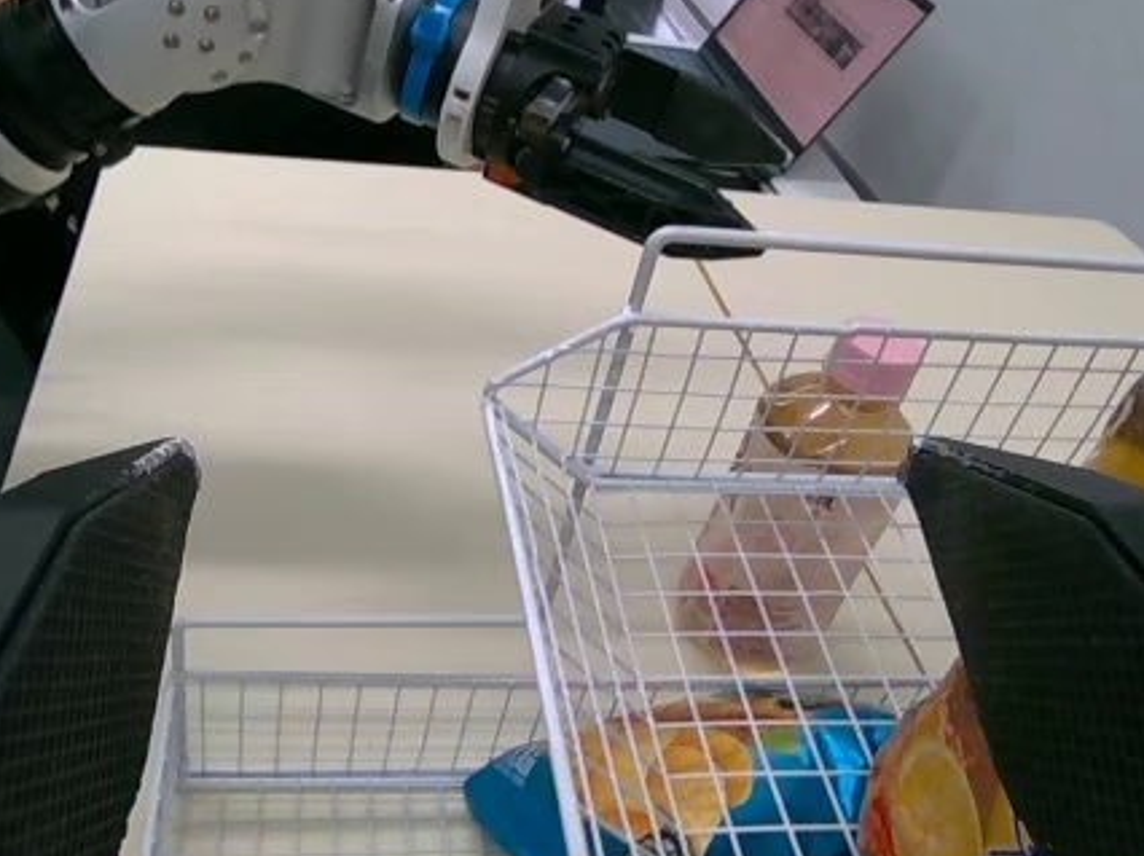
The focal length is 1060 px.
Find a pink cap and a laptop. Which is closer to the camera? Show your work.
Pink cap: pixel (876, 363), depth ≈ 35.5 cm
Laptop: pixel (828, 14), depth ≈ 112.0 cm
Depths: 35.5 < 112.0
Answer: pink cap
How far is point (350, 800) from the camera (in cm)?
35.9
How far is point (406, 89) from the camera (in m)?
0.371
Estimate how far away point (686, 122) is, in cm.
37.8
